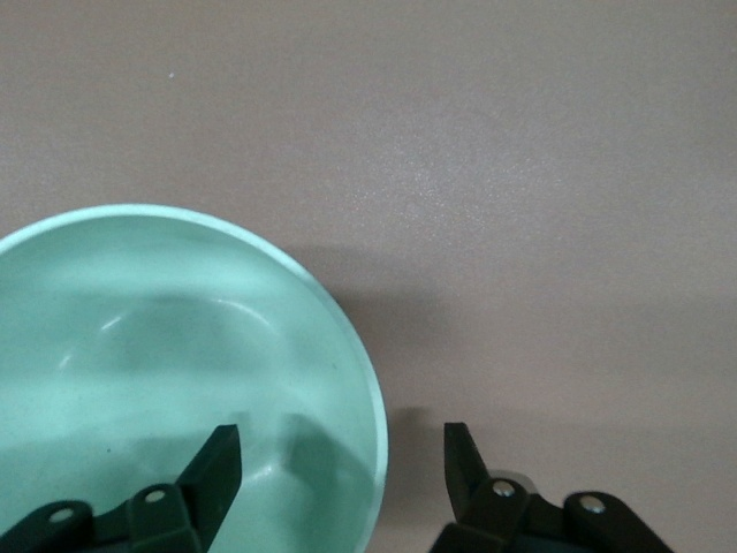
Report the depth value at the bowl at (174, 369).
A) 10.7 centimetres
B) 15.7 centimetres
B)
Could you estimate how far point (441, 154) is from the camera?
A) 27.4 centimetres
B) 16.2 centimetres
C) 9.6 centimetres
B)
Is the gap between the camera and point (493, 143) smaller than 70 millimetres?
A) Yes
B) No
B)
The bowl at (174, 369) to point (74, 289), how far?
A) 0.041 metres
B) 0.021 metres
A)
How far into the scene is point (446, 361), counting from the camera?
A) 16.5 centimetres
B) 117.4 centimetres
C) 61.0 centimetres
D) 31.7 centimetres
A)
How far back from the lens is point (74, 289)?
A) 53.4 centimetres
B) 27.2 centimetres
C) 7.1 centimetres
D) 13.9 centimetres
D)
